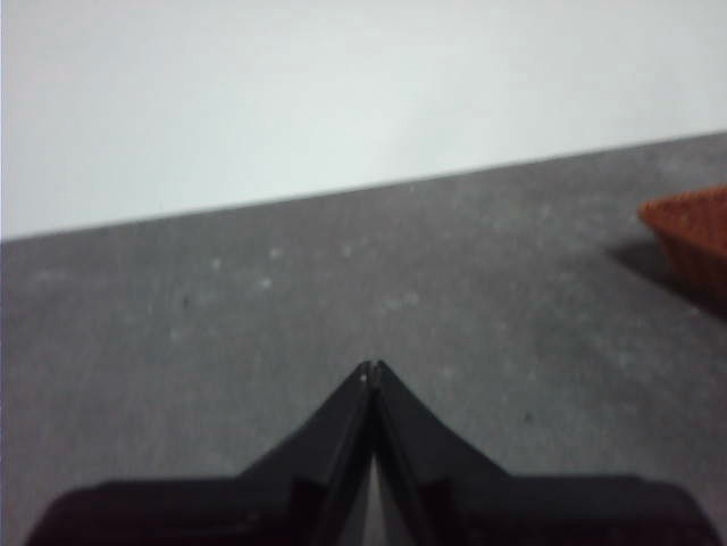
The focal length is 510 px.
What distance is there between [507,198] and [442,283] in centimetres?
25.9

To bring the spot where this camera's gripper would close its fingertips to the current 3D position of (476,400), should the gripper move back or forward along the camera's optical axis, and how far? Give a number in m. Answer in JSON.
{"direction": "forward", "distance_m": 0.211}

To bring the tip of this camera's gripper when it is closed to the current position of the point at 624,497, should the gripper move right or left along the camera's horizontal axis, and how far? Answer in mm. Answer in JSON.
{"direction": "right", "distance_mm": 27}

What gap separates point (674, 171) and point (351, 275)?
21.02 inches

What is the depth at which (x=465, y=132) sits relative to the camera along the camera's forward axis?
31.47 inches

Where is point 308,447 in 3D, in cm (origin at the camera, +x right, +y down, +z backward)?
(-1.1, 3.0, -8.8)

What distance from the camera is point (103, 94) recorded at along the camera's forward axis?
642 millimetres

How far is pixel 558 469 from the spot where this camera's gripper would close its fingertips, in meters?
0.206

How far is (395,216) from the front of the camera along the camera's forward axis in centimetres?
66.0

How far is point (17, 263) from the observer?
60.4 centimetres

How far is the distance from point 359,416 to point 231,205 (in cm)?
68.6

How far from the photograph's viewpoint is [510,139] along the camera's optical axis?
2.714 feet

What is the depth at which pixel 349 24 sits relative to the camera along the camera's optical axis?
681mm

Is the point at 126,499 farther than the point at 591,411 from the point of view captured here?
No

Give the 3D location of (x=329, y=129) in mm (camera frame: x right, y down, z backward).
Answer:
(-60, -208, -738)

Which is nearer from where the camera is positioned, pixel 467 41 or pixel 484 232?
pixel 484 232

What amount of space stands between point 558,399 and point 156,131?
0.590m

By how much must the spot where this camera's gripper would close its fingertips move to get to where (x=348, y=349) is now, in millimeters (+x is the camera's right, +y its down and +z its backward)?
(-19, 32, -271)

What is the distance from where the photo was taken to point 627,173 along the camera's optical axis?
753 mm

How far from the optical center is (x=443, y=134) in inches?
31.15

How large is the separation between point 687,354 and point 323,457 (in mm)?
373

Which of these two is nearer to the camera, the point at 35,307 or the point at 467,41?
the point at 35,307

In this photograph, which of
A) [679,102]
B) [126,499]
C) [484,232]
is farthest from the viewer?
[679,102]

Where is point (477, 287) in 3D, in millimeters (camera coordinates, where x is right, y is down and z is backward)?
(99, 12, -483)

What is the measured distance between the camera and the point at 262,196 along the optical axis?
756mm

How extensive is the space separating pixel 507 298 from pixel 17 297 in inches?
19.00

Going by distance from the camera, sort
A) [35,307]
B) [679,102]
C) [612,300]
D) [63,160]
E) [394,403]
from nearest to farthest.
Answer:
[394,403] < [612,300] < [35,307] < [63,160] < [679,102]
